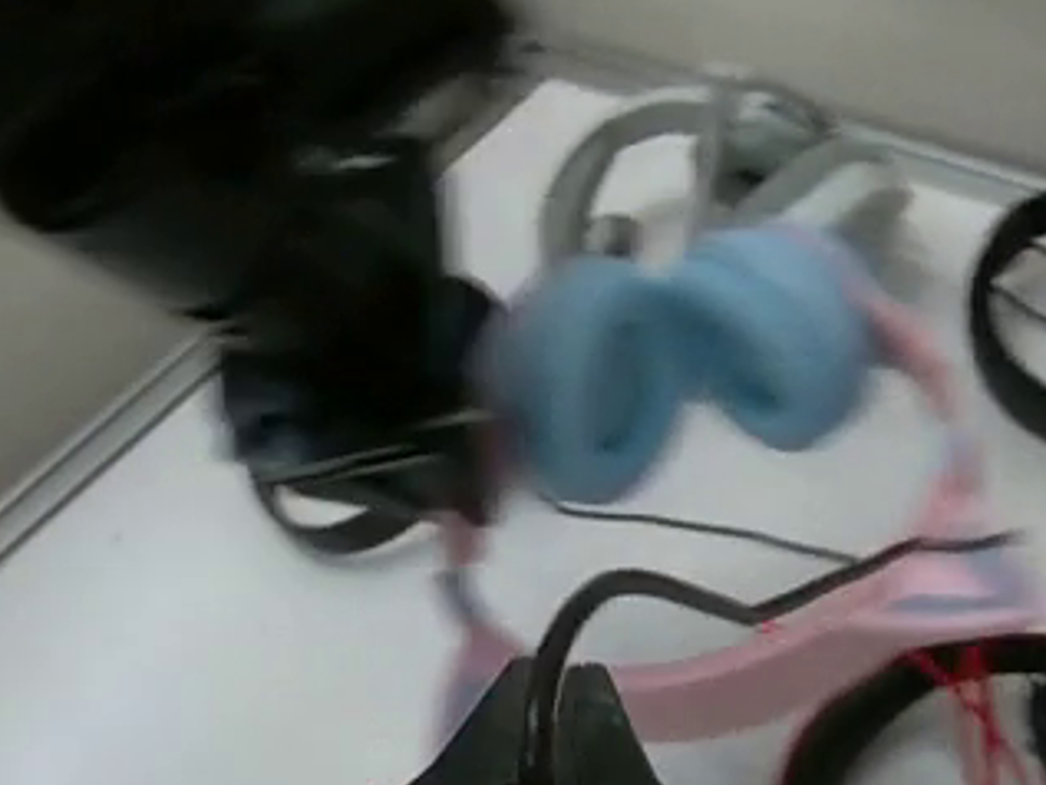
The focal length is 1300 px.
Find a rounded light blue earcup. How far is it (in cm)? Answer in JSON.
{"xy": [780, 344], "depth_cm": 43.3}
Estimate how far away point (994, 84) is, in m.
0.757
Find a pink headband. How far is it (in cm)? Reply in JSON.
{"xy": [932, 598], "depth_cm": 35.6}
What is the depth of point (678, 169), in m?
0.823
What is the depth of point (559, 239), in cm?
73.7
